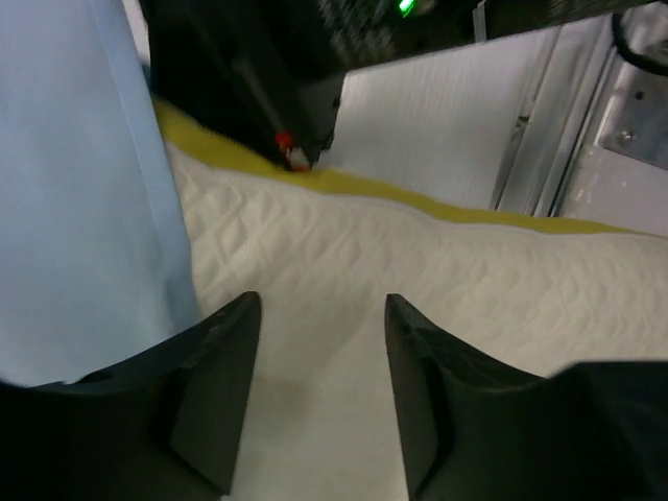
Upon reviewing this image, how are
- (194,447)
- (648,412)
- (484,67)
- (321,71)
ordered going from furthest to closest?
(484,67) → (321,71) → (194,447) → (648,412)

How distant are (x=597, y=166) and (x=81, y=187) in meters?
0.324

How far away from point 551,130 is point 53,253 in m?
0.311

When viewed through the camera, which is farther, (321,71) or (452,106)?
(452,106)

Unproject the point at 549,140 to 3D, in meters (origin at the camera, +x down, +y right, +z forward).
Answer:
(-0.084, 0.155, 0.295)

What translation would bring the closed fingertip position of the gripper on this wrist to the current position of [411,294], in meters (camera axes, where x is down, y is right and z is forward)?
(0.001, 0.040, 0.036)

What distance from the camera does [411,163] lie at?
0.289 metres

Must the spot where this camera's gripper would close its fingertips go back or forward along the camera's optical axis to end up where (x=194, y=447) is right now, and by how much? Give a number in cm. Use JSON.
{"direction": "back", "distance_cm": 6.4}

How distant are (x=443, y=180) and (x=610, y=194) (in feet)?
0.414

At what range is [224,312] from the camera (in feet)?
0.397

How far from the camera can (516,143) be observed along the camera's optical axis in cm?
29.2

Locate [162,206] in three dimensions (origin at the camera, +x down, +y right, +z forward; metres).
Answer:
(-0.018, -0.062, 0.144)

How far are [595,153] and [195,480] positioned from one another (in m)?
0.328

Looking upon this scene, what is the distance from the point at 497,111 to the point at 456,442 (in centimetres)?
27.7

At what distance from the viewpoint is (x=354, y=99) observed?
282 mm

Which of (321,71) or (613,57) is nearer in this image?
(321,71)

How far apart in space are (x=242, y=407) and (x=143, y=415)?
0.068 metres

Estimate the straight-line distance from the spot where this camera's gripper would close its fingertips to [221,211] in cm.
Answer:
5.1

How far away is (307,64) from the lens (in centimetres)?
12.9

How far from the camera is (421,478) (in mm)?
91

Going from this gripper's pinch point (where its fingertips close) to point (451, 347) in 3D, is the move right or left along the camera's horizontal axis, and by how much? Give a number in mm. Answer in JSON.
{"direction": "right", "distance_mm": 32}

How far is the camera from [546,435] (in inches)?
1.68

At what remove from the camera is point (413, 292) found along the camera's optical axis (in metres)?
0.185

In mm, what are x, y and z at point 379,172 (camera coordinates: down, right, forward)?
(-59, 30, 288)

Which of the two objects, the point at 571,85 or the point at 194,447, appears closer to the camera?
the point at 194,447

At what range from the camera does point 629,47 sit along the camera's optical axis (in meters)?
0.262

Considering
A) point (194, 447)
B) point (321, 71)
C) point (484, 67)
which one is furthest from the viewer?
point (484, 67)
